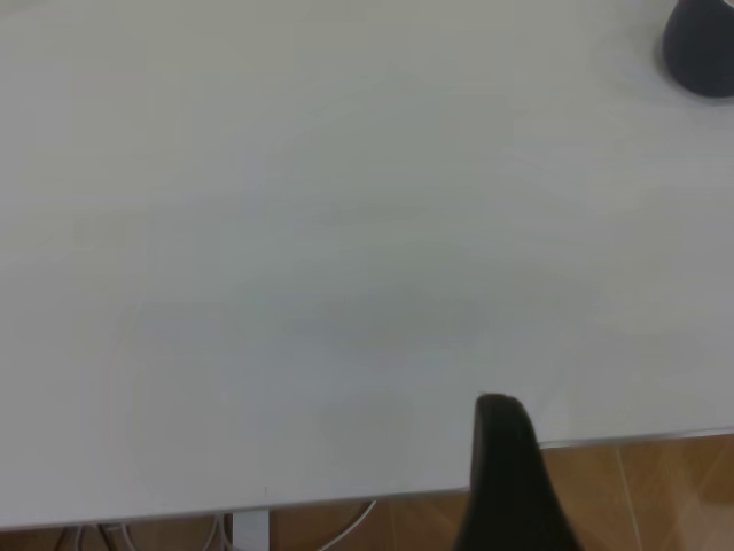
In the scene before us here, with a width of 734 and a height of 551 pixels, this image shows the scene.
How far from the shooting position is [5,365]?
18.90 inches

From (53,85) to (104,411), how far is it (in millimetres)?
294

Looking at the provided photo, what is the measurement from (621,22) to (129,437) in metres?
0.520

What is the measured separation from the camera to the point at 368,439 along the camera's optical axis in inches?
17.81

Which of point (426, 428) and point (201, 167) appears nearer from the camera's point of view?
point (426, 428)

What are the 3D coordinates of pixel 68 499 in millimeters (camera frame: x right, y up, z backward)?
(-190, -134, -440)

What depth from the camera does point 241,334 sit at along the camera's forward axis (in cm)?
48.7

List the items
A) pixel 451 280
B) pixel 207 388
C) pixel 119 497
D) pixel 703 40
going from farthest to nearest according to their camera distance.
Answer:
pixel 703 40, pixel 451 280, pixel 207 388, pixel 119 497

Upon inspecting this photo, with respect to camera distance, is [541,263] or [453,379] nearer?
[453,379]

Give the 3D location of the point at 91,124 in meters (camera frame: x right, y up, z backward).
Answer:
(-0.229, 0.129, -0.572)

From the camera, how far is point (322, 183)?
1.786 ft

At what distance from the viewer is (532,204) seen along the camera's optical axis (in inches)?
20.94

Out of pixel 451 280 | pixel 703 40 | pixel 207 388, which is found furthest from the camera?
pixel 703 40

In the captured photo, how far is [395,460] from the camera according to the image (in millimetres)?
446

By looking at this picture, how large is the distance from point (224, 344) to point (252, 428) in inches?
2.50

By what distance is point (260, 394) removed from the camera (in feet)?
1.534

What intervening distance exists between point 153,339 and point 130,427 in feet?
0.203

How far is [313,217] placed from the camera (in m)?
0.530

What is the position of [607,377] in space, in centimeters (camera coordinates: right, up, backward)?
(15.4, -6.2, -46.8)

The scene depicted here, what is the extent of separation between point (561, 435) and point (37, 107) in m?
0.482

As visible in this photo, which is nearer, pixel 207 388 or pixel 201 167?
pixel 207 388

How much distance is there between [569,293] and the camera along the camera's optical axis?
49.7 centimetres

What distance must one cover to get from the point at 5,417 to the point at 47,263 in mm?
114
